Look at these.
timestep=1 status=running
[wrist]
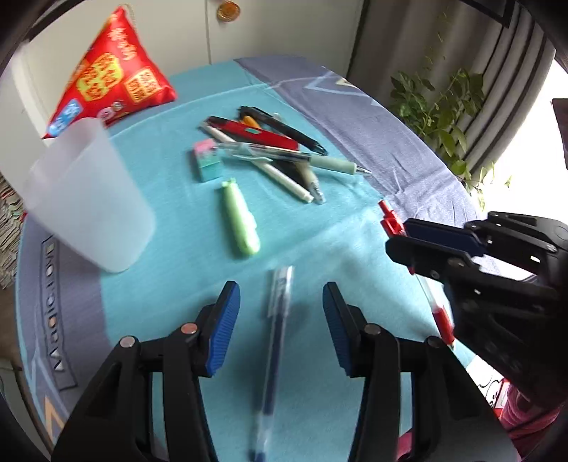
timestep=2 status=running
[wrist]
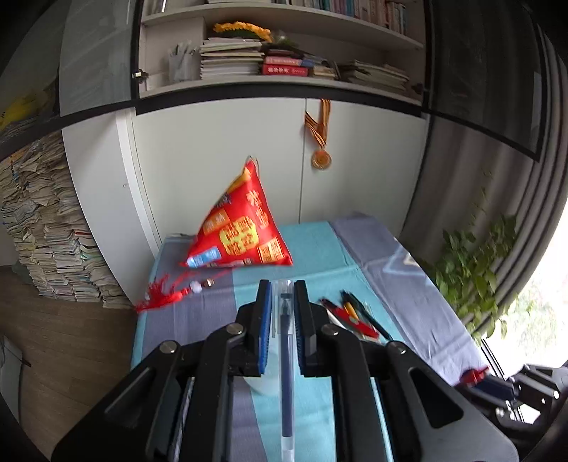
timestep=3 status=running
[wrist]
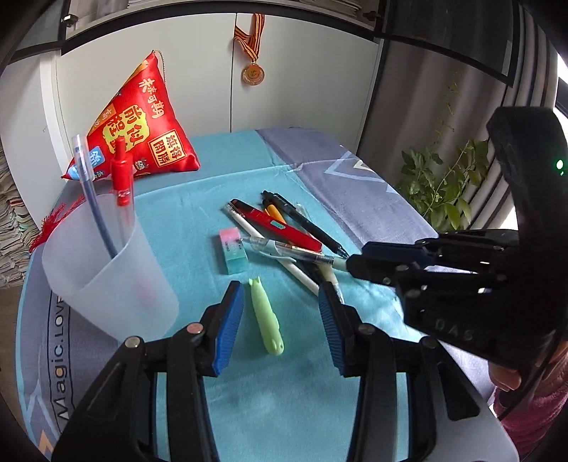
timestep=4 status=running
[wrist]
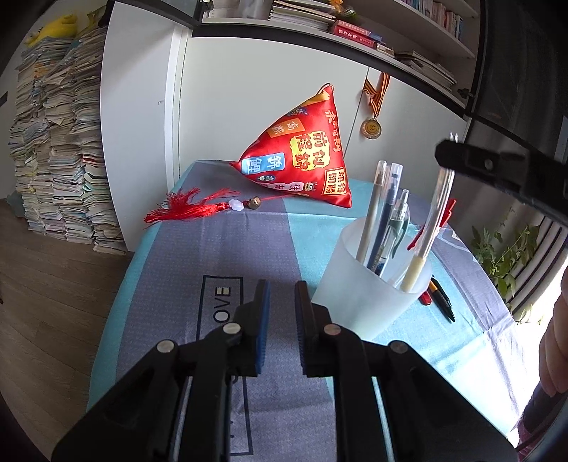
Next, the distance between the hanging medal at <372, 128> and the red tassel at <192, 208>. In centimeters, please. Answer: 57.8
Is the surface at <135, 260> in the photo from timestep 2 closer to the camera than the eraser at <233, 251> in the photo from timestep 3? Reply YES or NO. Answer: NO
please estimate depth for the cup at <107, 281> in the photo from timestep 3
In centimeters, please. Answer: 7.4
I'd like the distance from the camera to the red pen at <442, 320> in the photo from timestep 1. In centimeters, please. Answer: 11.4
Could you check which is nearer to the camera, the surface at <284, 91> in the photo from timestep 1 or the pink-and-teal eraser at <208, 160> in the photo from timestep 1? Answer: pink-and-teal eraser at <208, 160> in the photo from timestep 1
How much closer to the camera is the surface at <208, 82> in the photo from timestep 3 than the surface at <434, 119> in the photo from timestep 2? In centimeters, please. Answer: 21.5
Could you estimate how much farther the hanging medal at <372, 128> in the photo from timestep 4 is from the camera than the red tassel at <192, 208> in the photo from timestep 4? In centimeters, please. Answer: 31.2
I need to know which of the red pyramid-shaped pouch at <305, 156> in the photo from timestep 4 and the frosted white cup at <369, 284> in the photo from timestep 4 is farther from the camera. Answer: red pyramid-shaped pouch
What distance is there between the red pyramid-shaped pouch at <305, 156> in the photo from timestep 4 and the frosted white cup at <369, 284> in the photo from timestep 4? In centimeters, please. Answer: 21.4
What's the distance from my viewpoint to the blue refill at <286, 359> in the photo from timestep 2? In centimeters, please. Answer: 11.0
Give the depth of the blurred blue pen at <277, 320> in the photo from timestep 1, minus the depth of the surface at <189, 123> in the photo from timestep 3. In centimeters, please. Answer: -39.2
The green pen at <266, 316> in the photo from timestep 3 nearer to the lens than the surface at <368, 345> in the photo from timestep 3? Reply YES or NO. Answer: NO
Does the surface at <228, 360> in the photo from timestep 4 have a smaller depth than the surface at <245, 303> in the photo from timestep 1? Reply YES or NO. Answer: YES
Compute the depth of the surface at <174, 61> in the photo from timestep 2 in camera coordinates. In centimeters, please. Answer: 41.9
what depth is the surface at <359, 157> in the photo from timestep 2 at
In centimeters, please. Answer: 69.9
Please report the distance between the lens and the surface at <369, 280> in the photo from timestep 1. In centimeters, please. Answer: 14.5
